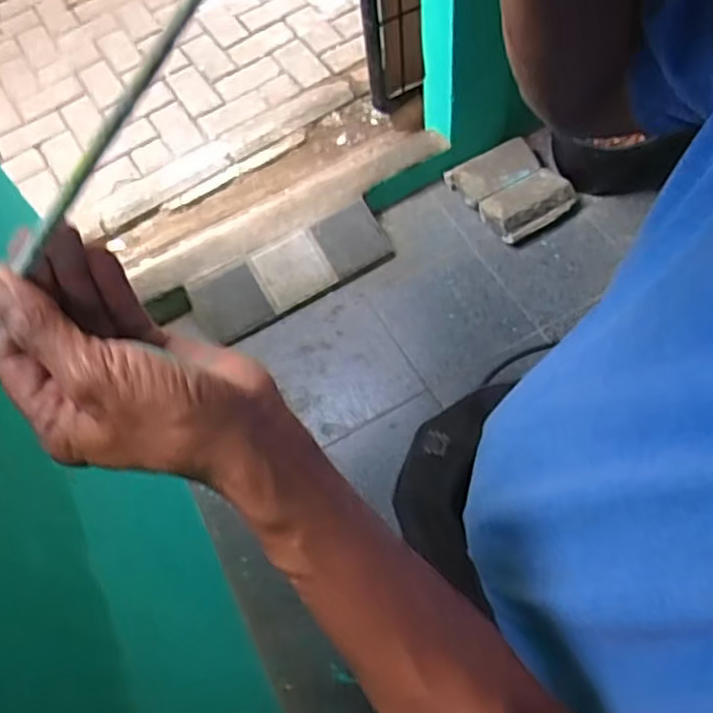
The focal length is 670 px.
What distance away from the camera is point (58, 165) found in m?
2.01

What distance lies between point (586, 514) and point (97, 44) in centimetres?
235.5

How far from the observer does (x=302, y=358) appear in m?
1.64

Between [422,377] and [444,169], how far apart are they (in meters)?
0.59

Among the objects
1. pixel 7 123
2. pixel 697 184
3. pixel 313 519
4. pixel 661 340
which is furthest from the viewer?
pixel 7 123

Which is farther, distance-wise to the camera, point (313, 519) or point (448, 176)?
point (448, 176)

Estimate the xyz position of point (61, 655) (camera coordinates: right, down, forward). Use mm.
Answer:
(-271, 274, 615)

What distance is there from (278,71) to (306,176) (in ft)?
1.33

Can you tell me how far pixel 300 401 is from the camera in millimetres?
1626

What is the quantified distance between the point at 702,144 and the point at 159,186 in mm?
1763

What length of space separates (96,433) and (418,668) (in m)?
0.16

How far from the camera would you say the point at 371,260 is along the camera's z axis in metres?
1.71

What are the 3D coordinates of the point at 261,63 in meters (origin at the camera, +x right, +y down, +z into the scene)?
(-0.292, -0.905, 2.075)

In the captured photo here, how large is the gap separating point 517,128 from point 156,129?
3.468 ft

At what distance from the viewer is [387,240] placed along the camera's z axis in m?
1.72

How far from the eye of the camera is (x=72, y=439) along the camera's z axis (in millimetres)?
261

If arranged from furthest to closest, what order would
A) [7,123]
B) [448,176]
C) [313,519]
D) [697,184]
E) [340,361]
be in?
[7,123] > [448,176] > [340,361] > [697,184] > [313,519]

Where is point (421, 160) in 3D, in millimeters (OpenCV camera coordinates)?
(169, -512, 1741)

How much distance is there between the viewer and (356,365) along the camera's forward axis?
157.6 centimetres

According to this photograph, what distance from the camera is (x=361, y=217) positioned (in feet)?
5.50

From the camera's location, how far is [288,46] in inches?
81.76

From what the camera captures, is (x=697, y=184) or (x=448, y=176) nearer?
(x=697, y=184)

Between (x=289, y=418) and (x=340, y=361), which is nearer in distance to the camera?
(x=289, y=418)
